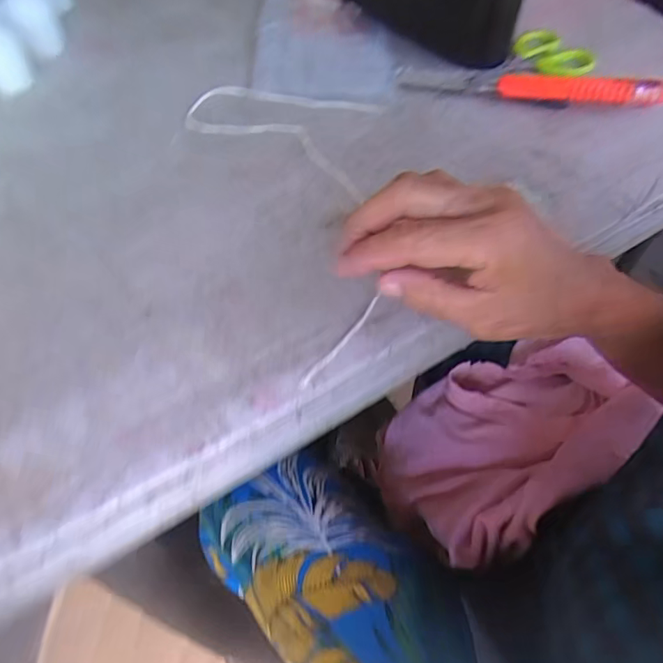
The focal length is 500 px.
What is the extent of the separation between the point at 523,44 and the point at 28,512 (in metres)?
0.482

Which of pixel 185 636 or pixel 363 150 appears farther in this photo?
pixel 185 636

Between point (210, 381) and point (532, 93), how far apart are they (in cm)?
32.4

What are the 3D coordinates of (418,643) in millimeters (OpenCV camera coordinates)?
(53, 189, 304)

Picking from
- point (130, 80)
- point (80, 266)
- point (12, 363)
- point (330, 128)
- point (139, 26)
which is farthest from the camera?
point (139, 26)

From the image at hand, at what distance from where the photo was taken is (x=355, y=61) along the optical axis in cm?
39.5

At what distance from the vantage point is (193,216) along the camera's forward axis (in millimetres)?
314

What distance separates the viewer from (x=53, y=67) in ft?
1.328

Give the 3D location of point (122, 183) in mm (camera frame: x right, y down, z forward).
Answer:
(-139, -99, 331)

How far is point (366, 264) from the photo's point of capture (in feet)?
0.784

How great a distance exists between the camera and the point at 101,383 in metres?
0.246

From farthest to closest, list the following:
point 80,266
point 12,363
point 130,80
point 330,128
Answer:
point 130,80
point 330,128
point 80,266
point 12,363

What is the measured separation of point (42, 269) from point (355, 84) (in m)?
0.263

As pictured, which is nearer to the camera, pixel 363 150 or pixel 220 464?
pixel 220 464

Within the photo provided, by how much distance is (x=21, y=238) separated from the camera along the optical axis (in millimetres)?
302

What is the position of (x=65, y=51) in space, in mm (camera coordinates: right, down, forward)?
(-223, -234, 415)

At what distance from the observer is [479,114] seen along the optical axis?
14.68 inches

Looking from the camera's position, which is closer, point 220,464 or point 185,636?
point 220,464

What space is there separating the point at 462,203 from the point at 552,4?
438mm

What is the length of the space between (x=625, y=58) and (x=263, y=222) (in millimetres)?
385

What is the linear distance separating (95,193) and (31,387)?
14.3 centimetres

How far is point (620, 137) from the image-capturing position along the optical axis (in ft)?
1.227

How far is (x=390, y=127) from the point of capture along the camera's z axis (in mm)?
368
